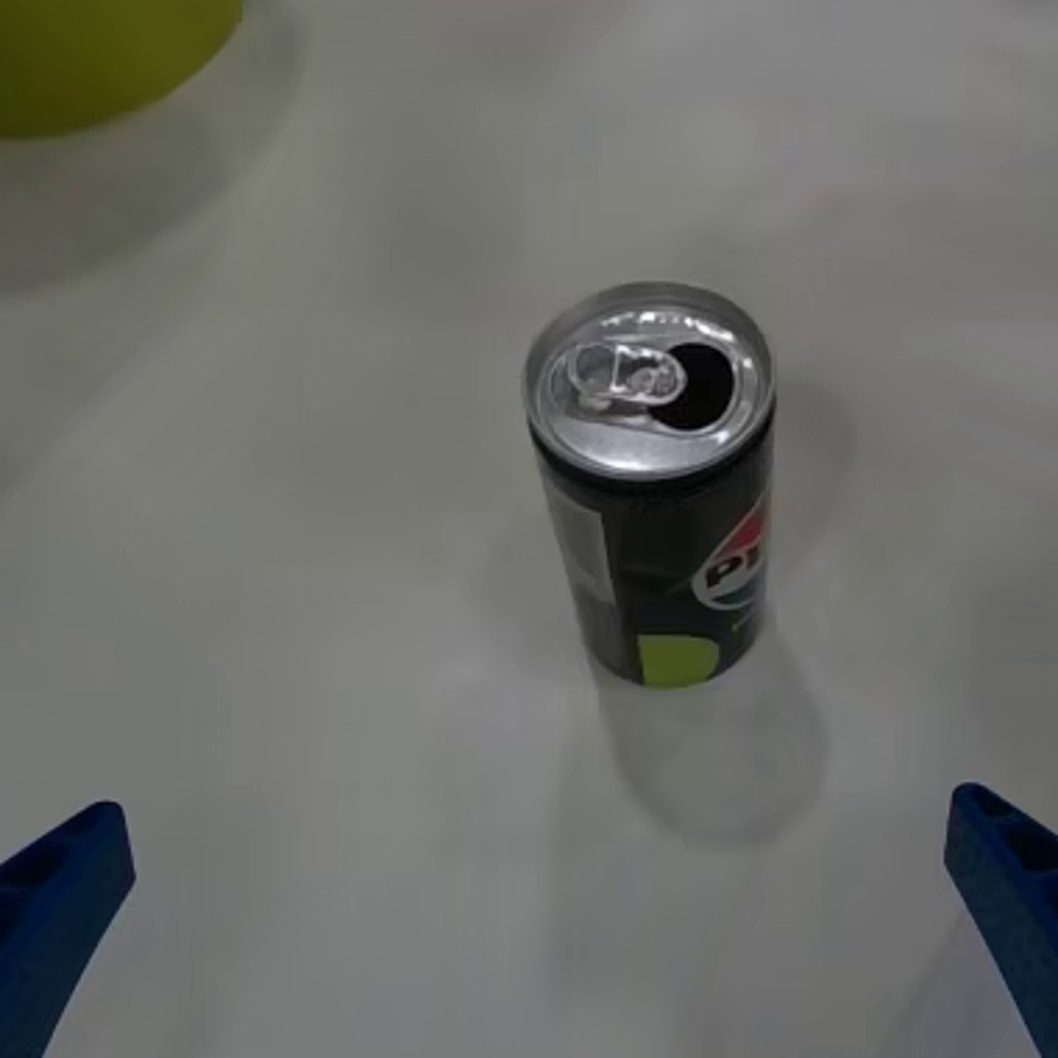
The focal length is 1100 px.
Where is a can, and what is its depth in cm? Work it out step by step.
Pixel: (652, 441)
Edges: (553, 510), (769, 456)
Size in pixels = √((769 - 553)² + (510 - 456)²) = 223 px
True size ≈ 4.7 cm
Depth = focal length × true size / size in pixels = 1100 × 4.7 / 223 = 23.2 cm
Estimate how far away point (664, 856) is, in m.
0.271
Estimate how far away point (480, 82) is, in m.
0.455
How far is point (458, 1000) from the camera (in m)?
0.260
